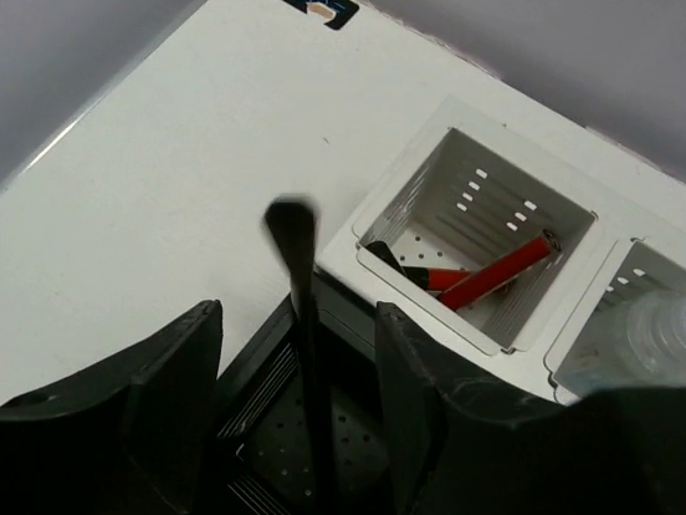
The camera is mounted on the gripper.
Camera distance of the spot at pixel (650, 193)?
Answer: From the viewpoint of this photo, the spot at pixel (650, 193) is 370 mm away.
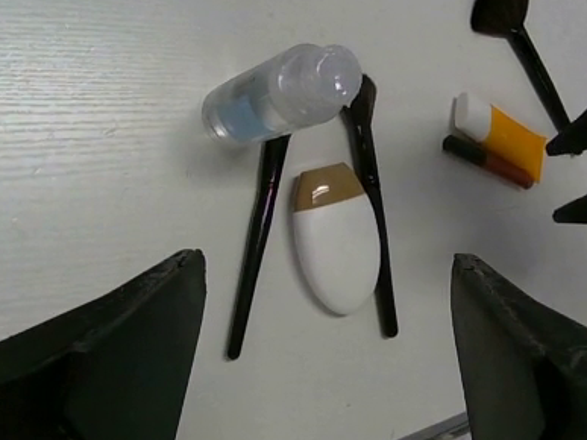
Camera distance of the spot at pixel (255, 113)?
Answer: From the viewpoint of this photo, the spot at pixel (255, 113) is 312 mm away.
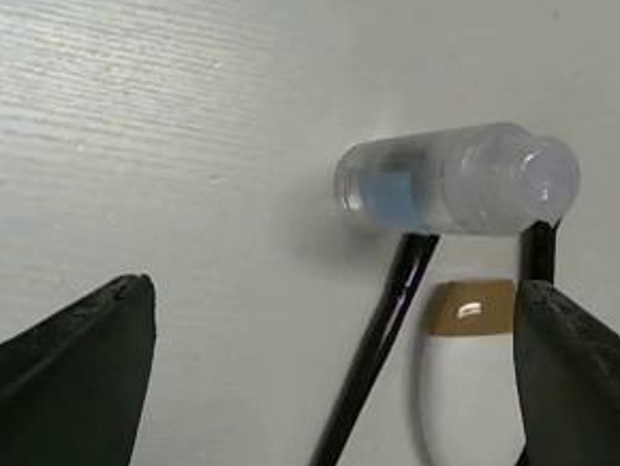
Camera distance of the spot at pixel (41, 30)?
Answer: From the viewpoint of this photo, the spot at pixel (41, 30) is 314 mm away.
